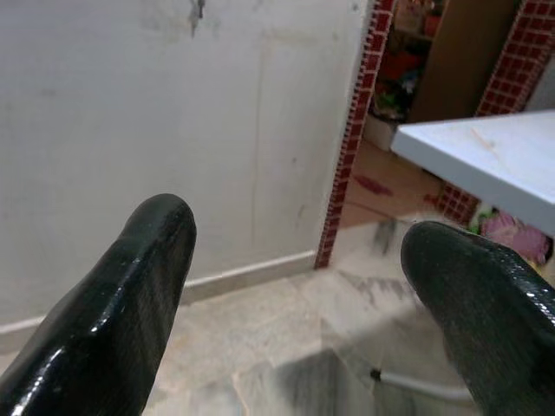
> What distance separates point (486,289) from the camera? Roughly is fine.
about 7 cm
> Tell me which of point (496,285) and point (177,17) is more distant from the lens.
point (177,17)
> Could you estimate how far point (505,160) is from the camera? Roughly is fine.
about 57 cm
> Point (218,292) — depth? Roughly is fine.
about 118 cm
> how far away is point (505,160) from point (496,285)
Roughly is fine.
about 60 cm
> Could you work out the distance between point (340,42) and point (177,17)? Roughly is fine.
about 44 cm
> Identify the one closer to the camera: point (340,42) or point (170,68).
point (170,68)
